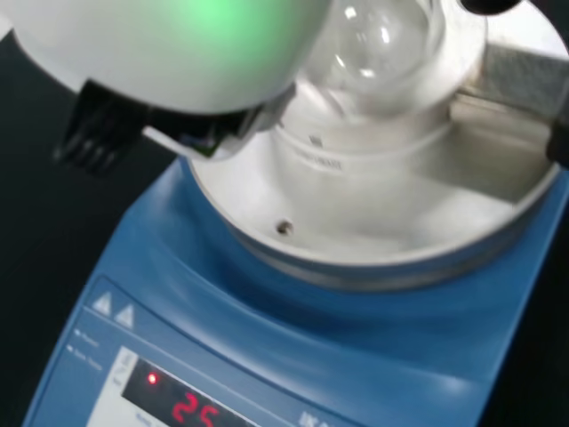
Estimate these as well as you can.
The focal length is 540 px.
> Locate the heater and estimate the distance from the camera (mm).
[221, 311], 203 mm
